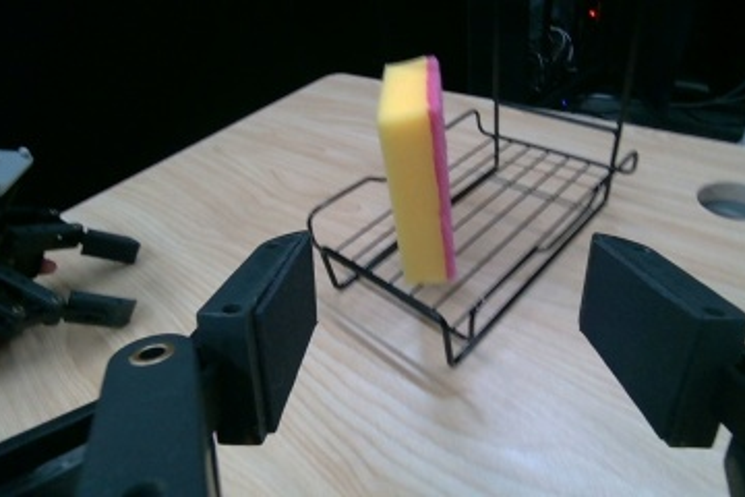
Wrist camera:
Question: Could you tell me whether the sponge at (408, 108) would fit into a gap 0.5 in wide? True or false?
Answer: false

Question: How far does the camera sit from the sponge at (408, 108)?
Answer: Its depth is about 0.202 m.

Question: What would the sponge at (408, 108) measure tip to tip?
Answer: Maybe 0.124 m.

